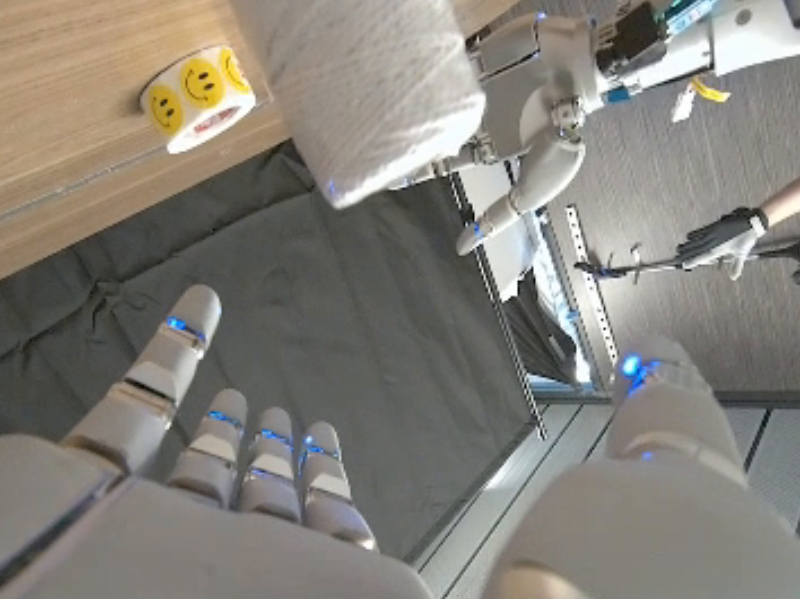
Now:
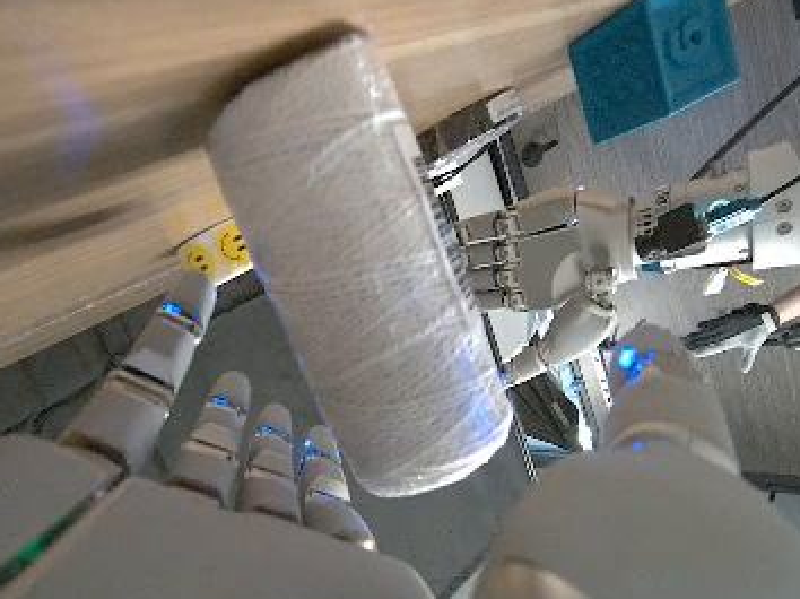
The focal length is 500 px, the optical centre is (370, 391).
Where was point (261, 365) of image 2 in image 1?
[249, 288]
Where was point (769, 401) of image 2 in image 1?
[764, 315]
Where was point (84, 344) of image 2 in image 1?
[65, 269]
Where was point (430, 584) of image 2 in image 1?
[430, 506]
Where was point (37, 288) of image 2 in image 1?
out of view
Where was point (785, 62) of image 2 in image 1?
out of view
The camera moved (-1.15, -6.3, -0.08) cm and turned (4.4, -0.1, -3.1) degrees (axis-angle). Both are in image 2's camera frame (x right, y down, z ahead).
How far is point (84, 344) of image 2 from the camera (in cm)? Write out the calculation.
Match in image 1: (65, 269)
Lens distortion: small, but non-square pixels can throw off triangulation
Depth by eye ~ 70.7 cm
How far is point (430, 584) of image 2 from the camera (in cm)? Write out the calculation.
Match in image 1: (430, 506)
Lens distortion: small, but non-square pixels can throw off triangulation
Depth by eye ~ 113.5 cm
